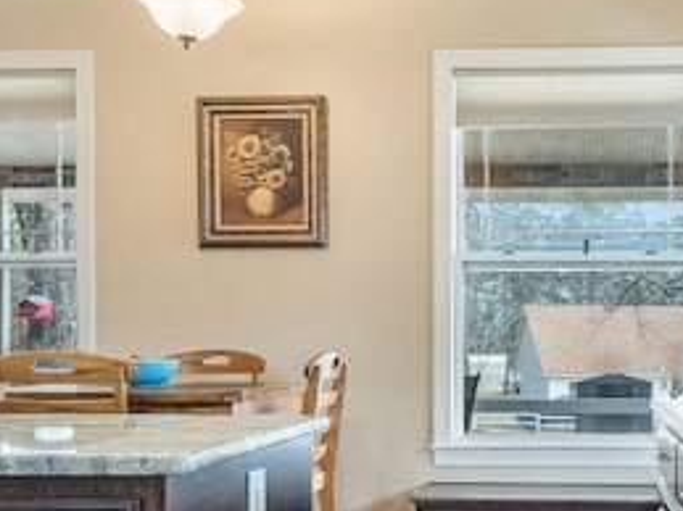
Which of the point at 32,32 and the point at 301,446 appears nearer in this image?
the point at 301,446

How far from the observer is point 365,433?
445cm

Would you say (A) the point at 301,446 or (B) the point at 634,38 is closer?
(A) the point at 301,446

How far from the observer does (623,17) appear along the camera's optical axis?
14.2ft

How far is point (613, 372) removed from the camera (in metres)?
4.29

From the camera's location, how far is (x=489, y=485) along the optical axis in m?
4.14

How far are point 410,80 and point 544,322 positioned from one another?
1.29 metres

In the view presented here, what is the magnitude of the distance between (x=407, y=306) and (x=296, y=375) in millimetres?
618

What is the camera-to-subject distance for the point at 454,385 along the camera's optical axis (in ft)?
14.4

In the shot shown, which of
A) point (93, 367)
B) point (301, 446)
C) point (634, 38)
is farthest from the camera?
point (634, 38)

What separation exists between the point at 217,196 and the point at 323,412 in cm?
130

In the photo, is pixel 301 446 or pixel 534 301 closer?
pixel 301 446

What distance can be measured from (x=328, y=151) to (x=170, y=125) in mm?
758

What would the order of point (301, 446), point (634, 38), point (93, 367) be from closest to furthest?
point (301, 446) < point (93, 367) < point (634, 38)

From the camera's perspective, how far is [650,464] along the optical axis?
4133 mm

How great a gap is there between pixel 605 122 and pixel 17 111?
2765 mm

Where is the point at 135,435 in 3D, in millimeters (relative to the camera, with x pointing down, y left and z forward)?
(320, 349, 1741)

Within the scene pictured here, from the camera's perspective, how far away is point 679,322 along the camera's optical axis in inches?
167

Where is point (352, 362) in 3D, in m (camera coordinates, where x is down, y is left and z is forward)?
(0.50, -0.06, 4.50)

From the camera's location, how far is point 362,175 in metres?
4.56

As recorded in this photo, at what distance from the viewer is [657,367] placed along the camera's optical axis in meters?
4.25

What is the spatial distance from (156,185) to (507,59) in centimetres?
174

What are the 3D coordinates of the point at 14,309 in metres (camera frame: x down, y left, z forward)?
(0.28, 1.53, 4.98)
